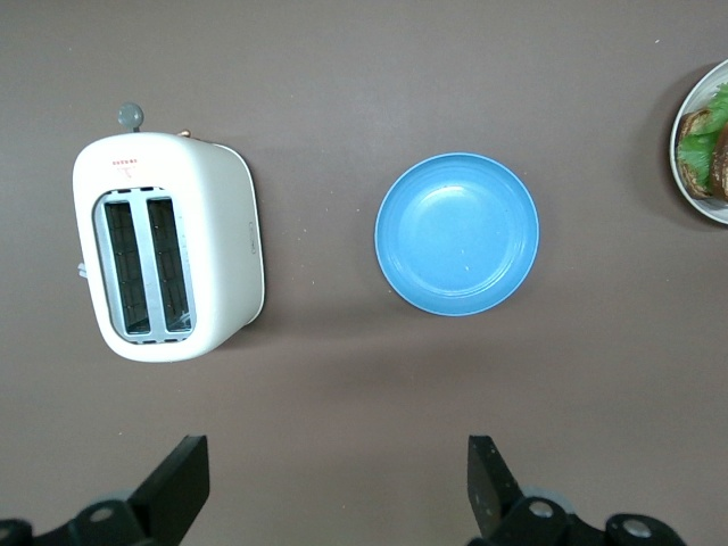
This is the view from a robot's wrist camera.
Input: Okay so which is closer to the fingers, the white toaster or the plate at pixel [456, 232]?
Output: The white toaster.
